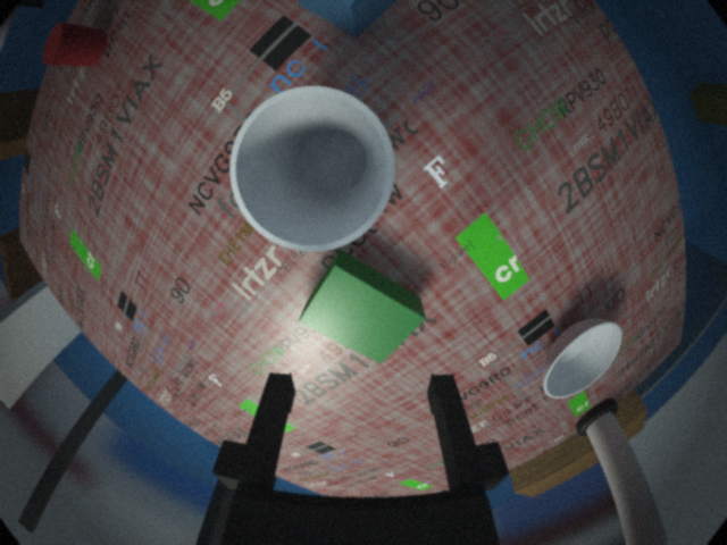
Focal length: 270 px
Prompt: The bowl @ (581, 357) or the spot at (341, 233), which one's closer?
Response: spot at (341, 233)

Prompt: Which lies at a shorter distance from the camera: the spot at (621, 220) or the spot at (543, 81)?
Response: spot at (543, 81)

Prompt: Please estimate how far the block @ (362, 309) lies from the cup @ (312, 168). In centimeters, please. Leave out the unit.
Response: 10.5

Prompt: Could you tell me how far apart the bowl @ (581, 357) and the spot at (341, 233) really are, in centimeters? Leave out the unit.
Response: 31.6

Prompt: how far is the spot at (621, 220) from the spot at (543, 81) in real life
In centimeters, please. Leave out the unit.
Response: 15.3

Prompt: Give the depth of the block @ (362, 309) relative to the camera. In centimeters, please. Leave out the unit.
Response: 19.3

